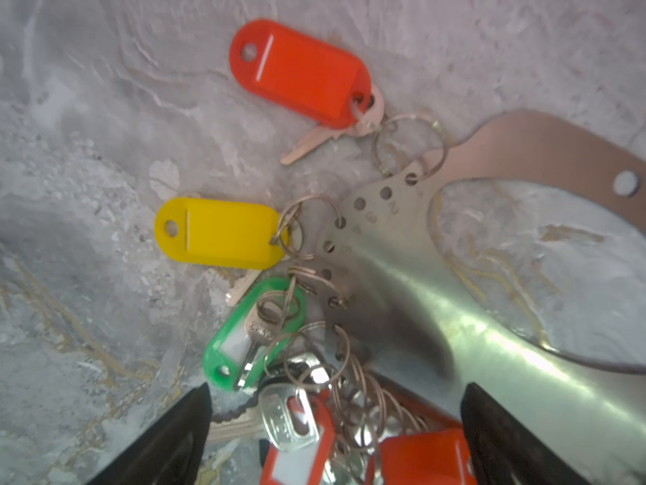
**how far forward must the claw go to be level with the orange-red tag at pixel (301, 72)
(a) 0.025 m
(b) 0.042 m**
b

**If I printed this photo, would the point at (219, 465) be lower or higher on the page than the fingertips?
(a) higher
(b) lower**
b

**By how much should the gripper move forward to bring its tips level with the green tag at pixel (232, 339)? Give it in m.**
0.017 m

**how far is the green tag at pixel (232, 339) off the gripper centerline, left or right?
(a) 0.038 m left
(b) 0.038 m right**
a

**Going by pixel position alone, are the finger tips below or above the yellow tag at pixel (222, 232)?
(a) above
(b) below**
b

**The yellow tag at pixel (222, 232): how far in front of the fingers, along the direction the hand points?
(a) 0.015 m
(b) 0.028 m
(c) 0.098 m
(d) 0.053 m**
b

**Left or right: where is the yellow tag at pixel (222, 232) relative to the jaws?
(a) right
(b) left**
b

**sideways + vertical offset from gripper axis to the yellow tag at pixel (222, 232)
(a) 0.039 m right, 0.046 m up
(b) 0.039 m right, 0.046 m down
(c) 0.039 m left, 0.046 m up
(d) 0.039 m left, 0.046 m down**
c

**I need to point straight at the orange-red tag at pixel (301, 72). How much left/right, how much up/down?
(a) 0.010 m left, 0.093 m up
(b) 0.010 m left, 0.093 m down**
a

